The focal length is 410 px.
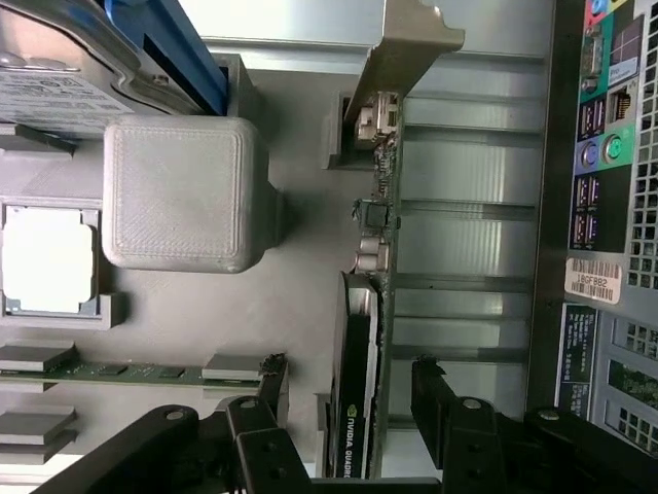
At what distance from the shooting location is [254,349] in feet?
0.711

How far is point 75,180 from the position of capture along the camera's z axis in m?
0.208

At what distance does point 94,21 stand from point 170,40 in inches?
1.06

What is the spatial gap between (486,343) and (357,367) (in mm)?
114

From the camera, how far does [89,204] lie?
198 mm

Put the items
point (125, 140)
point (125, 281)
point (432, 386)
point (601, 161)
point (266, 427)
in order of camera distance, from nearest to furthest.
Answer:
point (125, 140)
point (266, 427)
point (432, 386)
point (601, 161)
point (125, 281)

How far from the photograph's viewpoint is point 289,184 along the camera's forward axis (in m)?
0.212

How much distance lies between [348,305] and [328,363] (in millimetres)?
87

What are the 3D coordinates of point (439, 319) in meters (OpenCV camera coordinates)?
(0.061, 0.037, 0.222)

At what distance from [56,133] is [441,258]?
203 millimetres

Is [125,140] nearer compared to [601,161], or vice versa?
[125,140]

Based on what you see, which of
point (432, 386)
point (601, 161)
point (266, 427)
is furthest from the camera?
point (601, 161)

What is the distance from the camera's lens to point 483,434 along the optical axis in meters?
0.089

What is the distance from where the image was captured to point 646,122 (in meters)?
0.159

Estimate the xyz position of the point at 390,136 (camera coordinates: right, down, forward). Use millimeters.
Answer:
(21, -39, 138)

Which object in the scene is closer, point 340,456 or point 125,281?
point 340,456

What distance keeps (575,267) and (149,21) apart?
0.666 ft

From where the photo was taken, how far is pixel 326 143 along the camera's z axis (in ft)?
0.607

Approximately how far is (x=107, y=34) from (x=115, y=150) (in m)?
0.038

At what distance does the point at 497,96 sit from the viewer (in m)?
0.215

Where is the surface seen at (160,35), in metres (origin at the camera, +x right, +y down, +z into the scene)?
(-0.043, -0.056, 0.103)

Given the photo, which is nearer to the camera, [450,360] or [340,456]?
[340,456]

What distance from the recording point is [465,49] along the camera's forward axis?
0.213m
